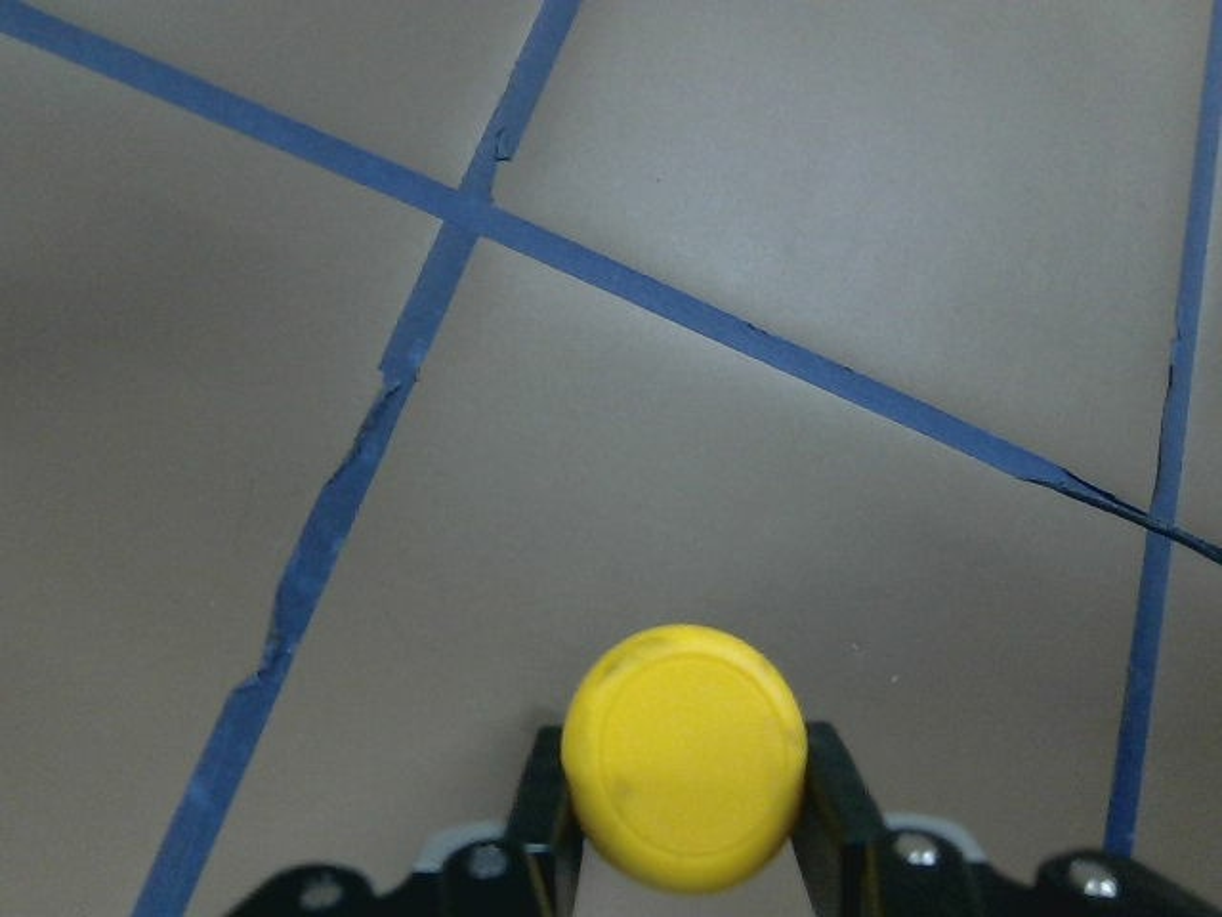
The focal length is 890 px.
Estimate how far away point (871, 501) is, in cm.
26.6
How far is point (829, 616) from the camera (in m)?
0.25
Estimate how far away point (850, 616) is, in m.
0.26
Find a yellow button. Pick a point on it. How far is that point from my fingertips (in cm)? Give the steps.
Where the fingertips would meet: pixel (680, 781), depth ≈ 16.0 cm
Yellow button: pixel (684, 734), depth ≈ 14.1 cm
Forward = object depth - fingertip depth = 14.1 - 16.0 = -1.9 cm
Right of the fingertips ≈ -0.1 cm
Down from the fingertips ≈ -1.4 cm
Distance = √(forward² + right² + down²) = √((-1.9)² + (-0.1)² + (-1.4)²) = 2.4 cm
